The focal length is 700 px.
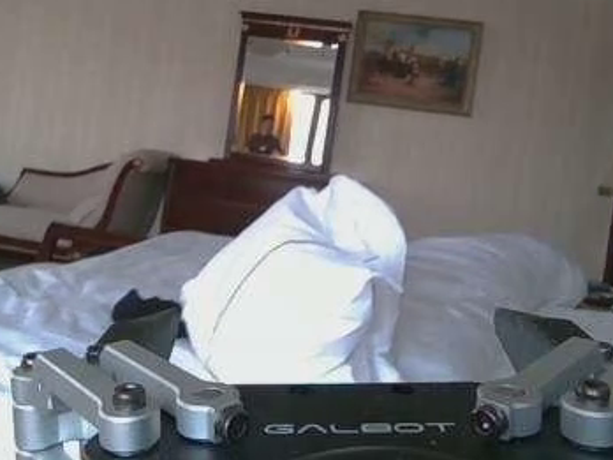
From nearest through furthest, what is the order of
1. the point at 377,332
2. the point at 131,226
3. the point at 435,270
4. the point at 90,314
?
the point at 377,332, the point at 90,314, the point at 435,270, the point at 131,226

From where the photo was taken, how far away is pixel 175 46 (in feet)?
14.575

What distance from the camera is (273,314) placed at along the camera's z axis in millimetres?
916

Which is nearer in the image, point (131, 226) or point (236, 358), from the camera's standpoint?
point (236, 358)

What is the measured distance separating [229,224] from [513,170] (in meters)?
1.744

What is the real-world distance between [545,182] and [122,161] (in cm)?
249.8

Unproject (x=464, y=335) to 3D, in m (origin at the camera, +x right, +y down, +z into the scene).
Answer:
(0.265, 0.176, 1.196)

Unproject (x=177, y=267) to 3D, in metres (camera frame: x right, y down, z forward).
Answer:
(-0.348, 0.096, 1.875)

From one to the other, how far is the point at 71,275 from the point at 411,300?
0.760 m

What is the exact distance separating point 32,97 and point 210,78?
48.80 inches

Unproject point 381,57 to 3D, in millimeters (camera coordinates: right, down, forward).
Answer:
(465, -1083, 4269)

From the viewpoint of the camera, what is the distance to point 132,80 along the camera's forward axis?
449.7cm

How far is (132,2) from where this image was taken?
4.455m

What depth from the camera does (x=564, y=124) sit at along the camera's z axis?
415.6 cm

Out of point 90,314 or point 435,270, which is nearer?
point 90,314

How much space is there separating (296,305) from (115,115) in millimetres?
3951

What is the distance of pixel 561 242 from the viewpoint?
165.23 inches

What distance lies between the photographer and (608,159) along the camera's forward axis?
162.49 inches

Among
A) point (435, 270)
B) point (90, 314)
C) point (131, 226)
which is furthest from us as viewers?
point (131, 226)

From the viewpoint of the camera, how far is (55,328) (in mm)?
1123

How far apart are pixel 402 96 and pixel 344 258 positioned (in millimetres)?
3572

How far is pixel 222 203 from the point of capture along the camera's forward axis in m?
4.031
